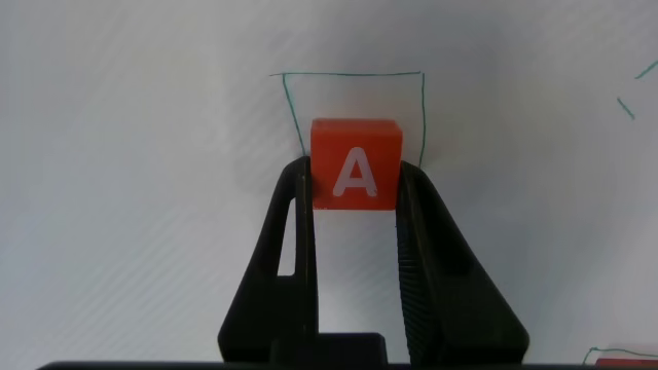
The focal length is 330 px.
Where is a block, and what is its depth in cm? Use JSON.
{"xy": [355, 144], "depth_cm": 10.6}
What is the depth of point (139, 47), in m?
0.113
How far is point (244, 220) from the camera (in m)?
0.138
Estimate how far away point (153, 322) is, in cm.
16.4
